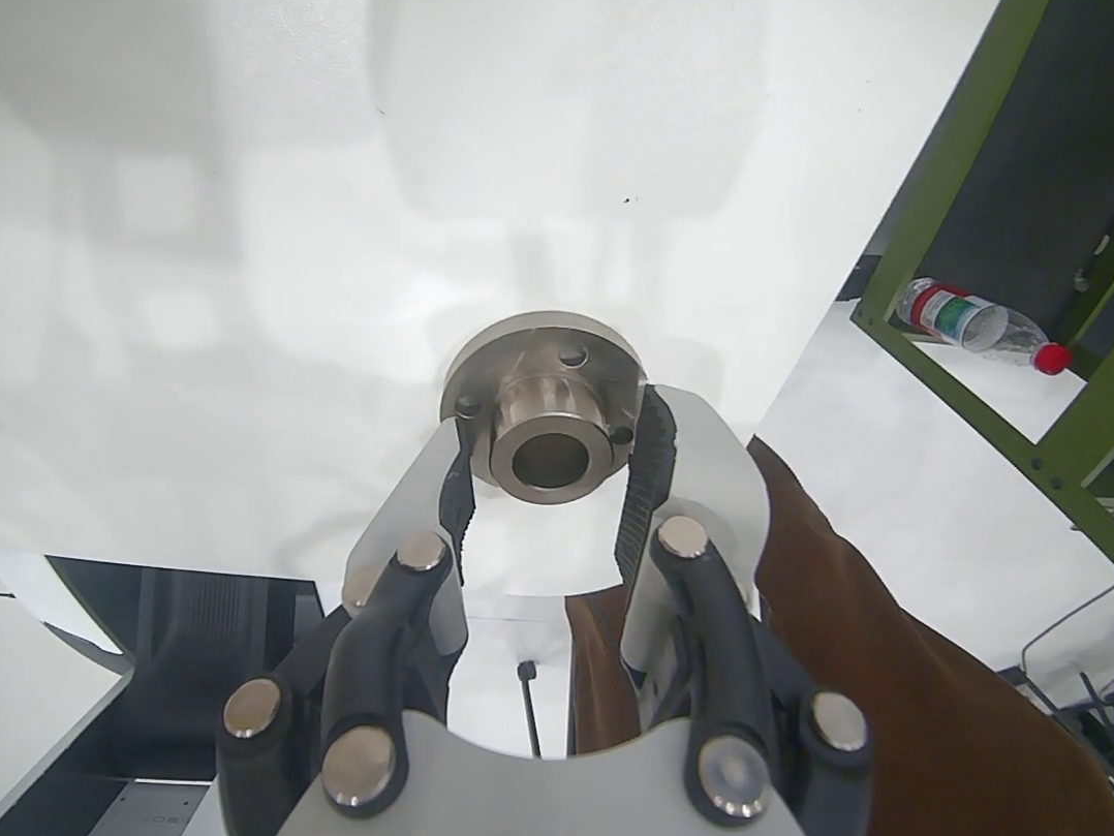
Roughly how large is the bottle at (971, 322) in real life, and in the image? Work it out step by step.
Real span ≈ 21.6 cm
Endpoints: (902, 296), (1070, 360)
Span in the image = √((1070 - 902)² + (360 - 296)²) = 180 px
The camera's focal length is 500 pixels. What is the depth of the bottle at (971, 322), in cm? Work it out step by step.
Depth = focal length · real span / span in the image = 500 · 21.6 / 180 = 60.0 cm
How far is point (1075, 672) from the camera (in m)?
1.918
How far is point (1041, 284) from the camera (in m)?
0.673
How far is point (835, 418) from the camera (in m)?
0.987
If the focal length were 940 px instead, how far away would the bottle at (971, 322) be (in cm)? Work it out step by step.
Depth = focal length · real span / span in the image = 940 · 21.6 / 180 = 112.8 cm
